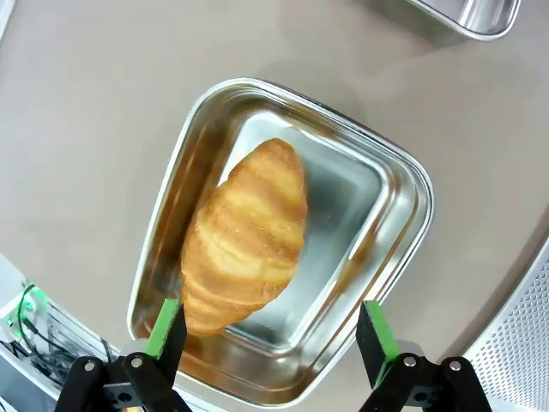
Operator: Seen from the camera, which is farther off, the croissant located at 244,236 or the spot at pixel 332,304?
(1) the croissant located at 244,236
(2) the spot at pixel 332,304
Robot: 2
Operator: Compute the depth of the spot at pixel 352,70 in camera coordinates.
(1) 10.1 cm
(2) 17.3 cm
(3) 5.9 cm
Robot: 2
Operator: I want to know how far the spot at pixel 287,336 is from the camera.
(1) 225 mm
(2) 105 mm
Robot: 1
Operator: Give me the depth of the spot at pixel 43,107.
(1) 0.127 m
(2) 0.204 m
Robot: 2
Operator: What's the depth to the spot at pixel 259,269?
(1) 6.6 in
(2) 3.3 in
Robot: 1
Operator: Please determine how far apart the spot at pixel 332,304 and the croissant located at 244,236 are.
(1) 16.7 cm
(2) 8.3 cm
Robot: 2
